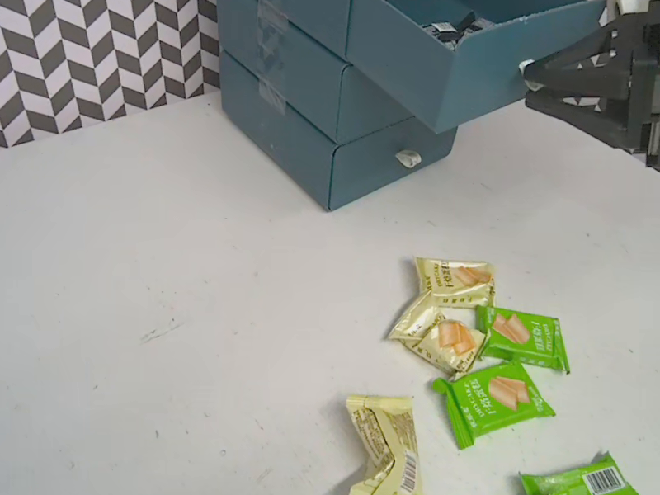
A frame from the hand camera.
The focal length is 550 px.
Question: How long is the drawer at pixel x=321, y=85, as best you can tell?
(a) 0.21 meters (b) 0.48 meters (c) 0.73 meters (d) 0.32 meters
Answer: a

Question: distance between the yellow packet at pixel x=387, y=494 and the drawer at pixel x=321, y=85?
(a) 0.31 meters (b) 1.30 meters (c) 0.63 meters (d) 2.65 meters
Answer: a

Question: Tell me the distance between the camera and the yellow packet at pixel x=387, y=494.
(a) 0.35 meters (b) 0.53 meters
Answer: a

